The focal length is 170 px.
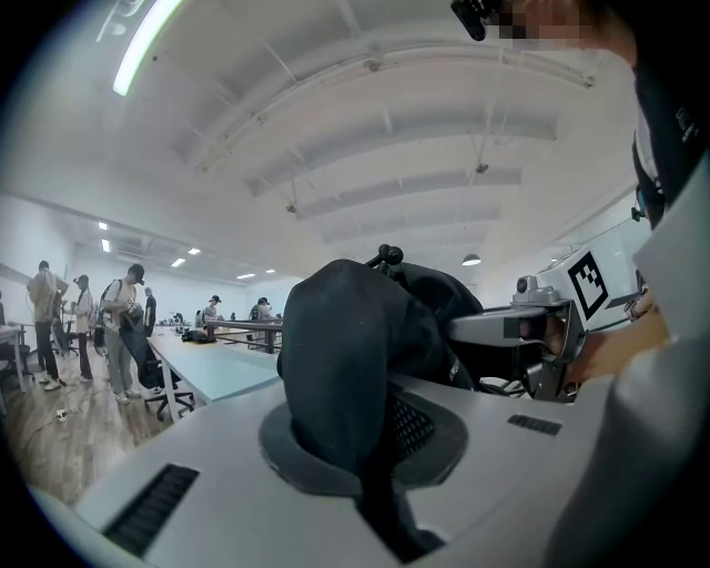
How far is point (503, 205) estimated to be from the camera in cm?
342.8

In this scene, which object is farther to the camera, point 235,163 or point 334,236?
point 334,236

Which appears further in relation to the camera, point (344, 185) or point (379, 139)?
point (344, 185)

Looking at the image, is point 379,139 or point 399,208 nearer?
point 379,139

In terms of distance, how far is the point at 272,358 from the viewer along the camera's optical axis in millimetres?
1316

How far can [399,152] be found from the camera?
249.7 cm

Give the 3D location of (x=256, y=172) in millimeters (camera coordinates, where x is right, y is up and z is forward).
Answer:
(-1840, 2103, 2517)

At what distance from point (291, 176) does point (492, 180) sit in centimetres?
422.0

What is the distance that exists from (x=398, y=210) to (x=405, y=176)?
1.099m

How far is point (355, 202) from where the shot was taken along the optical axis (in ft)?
12.538

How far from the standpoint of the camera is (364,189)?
354.3 centimetres

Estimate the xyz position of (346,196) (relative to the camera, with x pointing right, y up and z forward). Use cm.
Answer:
(-21.9, 216.0, 382.0)

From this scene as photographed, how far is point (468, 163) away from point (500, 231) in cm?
309.3

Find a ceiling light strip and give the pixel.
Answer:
[144,46]

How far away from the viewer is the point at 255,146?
1975 millimetres

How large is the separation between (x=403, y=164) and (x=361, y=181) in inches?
37.37

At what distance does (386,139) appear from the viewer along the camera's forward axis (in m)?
2.138

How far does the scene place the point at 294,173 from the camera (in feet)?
8.917
